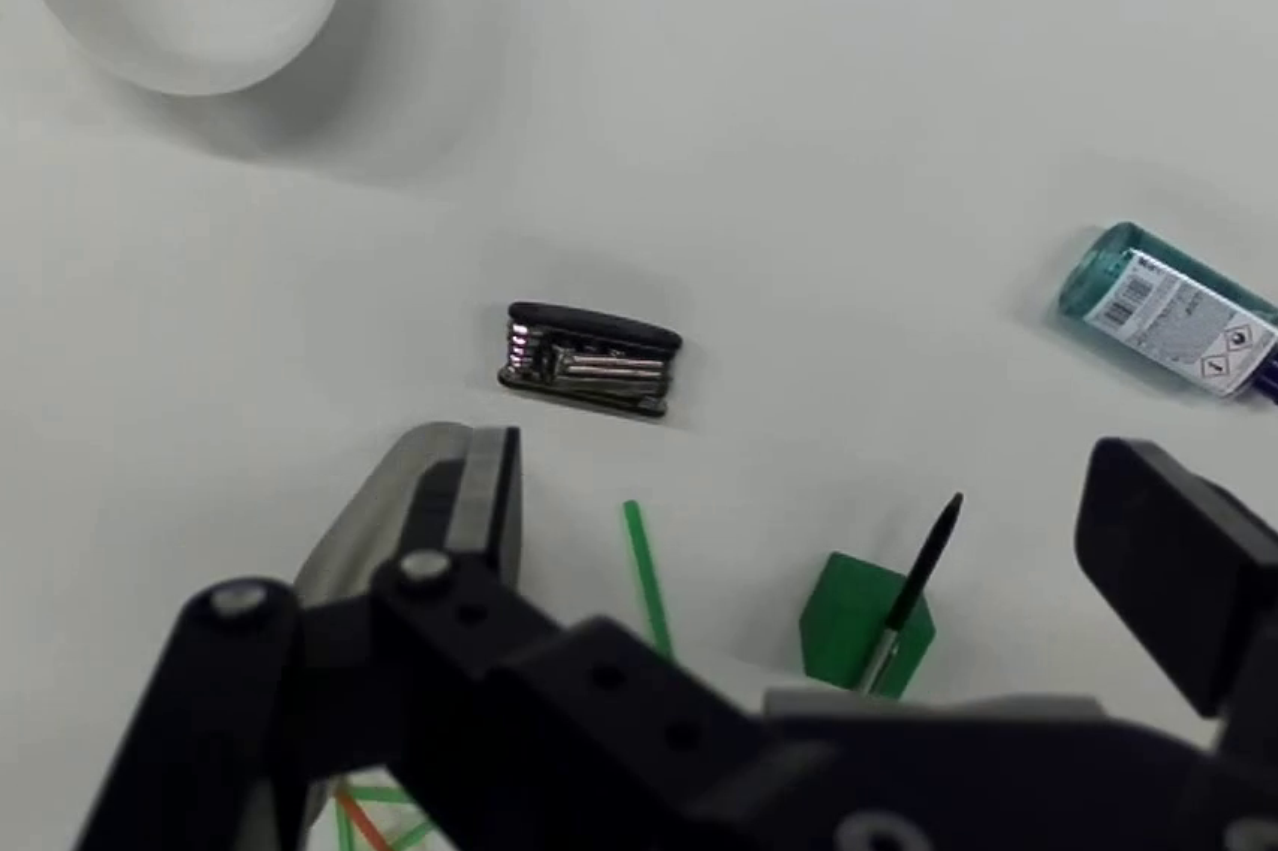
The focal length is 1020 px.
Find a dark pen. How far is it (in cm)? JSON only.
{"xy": [948, 515], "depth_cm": 48.0}
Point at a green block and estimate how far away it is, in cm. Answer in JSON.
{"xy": [841, 619], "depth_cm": 51.1}
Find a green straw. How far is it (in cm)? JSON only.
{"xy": [635, 522], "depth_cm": 56.3}
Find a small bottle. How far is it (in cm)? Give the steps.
Pixel: (1141, 295)
Edge pixels: (1173, 369), (1223, 275)
Span in the image = sqrt((1223 - 1173)^2 + (369 - 275)^2) = 106 px
Physical span: about 4.6 cm
Depth = focal length * physical span / span in the image = 1020 * 4.6 / 106 = 44.3 cm
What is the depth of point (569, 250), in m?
0.521
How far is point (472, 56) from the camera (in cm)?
49.7
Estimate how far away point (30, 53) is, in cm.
52.8
